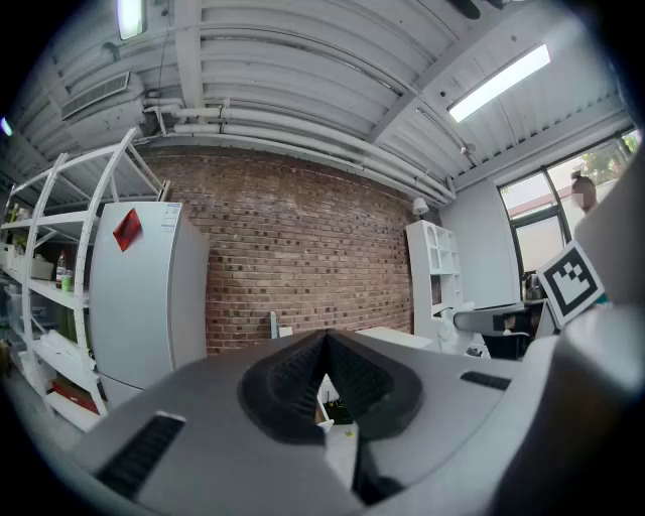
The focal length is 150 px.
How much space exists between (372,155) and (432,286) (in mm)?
1880

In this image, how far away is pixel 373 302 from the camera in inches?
58.25

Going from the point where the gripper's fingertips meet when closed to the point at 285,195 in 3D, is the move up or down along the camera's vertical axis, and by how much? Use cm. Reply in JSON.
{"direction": "up", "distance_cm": 63.1}

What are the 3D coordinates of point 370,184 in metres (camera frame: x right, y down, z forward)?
(0.609, -0.935, 1.770)

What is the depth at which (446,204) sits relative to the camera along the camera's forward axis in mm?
2229

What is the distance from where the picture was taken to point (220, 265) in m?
1.01

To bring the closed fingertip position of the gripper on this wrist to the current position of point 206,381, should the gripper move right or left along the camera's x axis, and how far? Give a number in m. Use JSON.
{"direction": "left", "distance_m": 0.055}

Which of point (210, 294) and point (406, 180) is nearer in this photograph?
point (210, 294)

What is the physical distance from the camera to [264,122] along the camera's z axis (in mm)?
1017

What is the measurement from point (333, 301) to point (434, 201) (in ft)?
8.06

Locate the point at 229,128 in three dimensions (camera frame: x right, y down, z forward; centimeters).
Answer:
(-76.9, -107.9, 90.9)

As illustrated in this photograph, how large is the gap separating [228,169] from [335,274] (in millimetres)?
1360

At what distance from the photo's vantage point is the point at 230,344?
934mm

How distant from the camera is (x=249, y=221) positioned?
3.753 feet

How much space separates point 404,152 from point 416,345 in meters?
2.22

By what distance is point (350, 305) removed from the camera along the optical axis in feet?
4.50

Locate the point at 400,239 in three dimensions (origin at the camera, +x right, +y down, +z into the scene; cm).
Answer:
(99.7, -24.4, 180.3)

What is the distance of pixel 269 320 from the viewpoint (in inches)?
42.62

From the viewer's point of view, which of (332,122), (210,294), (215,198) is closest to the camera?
(210,294)

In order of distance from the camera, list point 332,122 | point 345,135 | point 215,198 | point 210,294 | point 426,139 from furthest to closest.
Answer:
point 426,139, point 332,122, point 345,135, point 215,198, point 210,294

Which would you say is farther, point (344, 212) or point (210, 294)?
point (344, 212)

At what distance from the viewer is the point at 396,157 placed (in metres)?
1.41

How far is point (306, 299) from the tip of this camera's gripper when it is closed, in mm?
1161

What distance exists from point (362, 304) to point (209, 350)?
136.1 cm

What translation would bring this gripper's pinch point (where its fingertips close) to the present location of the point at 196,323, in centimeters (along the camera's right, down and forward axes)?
(-74.8, 32.6, 59.2)

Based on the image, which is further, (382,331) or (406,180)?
(406,180)

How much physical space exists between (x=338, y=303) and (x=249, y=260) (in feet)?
2.74
